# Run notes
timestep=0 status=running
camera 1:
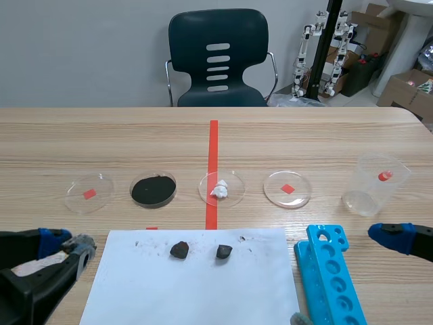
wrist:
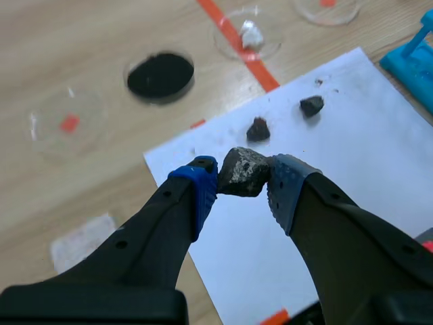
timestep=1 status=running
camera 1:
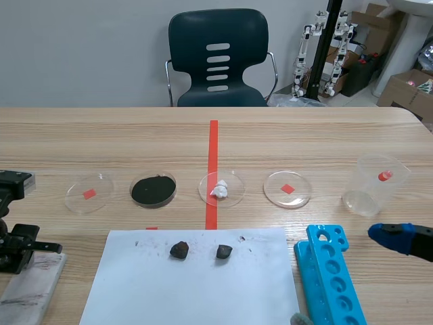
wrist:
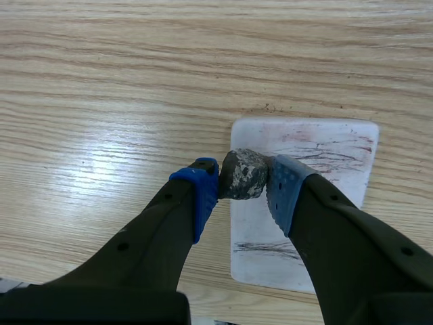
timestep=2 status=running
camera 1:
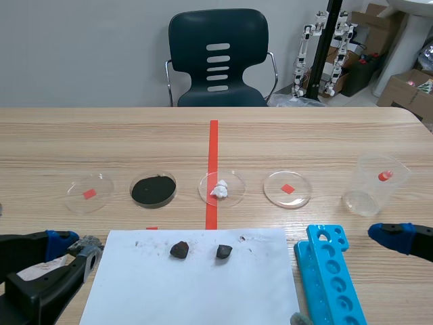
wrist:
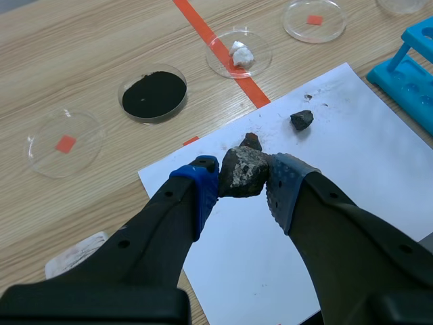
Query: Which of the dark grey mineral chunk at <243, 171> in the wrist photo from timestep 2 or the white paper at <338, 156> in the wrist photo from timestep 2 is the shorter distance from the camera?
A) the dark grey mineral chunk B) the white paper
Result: A
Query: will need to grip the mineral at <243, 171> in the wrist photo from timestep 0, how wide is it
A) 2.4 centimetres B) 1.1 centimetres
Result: A
